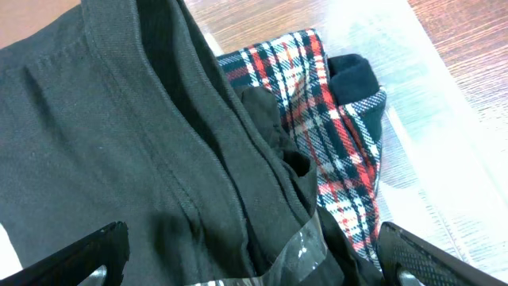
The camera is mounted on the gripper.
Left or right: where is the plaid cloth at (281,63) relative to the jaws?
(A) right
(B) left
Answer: (A) right
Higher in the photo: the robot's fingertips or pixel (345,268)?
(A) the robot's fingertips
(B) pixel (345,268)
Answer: (A) the robot's fingertips
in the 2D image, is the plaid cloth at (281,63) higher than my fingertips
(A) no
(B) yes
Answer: (B) yes
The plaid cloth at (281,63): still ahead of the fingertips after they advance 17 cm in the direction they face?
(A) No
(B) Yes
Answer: (A) No
